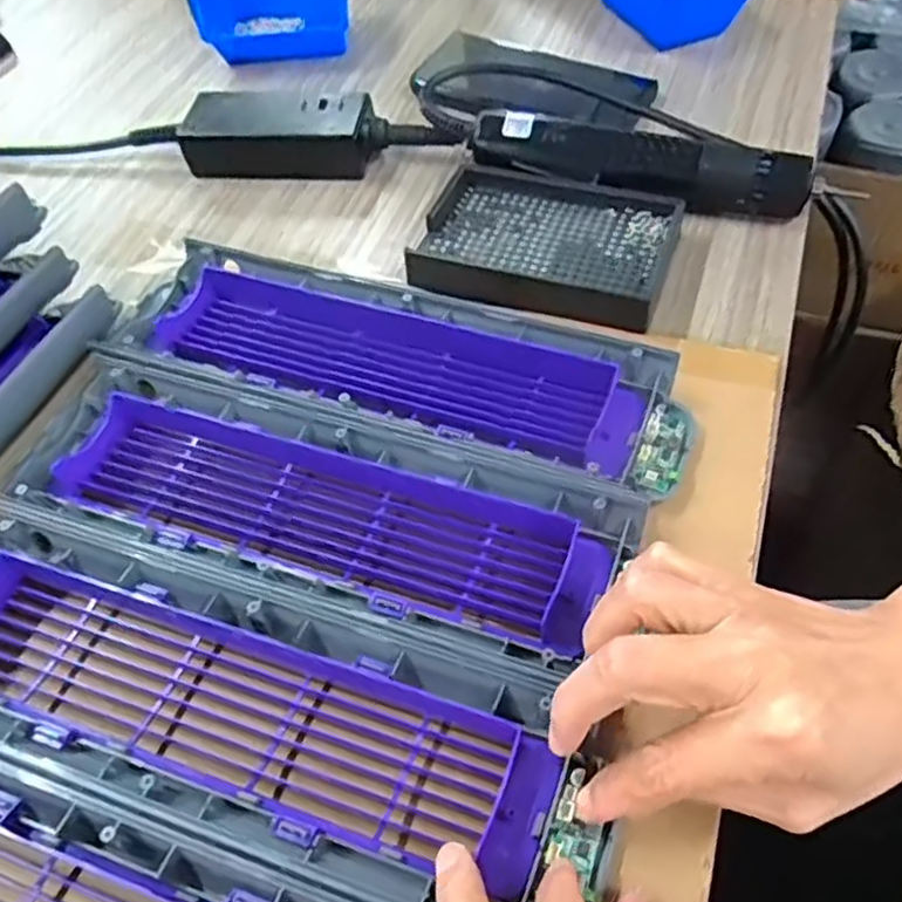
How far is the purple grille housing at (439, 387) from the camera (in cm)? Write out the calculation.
Edges: (154, 294), (691, 446)
Real size ≈ 27.2 cm
Apparent size = sqrt((691 - 154)^2 + (446 - 294)^2) = 558 px
Focal length ≈ 760 px
Distance from the camera = focal length * real size / apparent size = 760 * 27.2 / 558 = 37.0 cm
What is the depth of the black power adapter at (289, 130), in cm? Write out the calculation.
Edges: (177, 142), (379, 142)
Real size ≈ 12.8 cm
Apparent size = 379 - 177 = 202 px
Distance from the camera = focal length * real size / apparent size = 760 * 12.8 / 202 = 48.2 cm
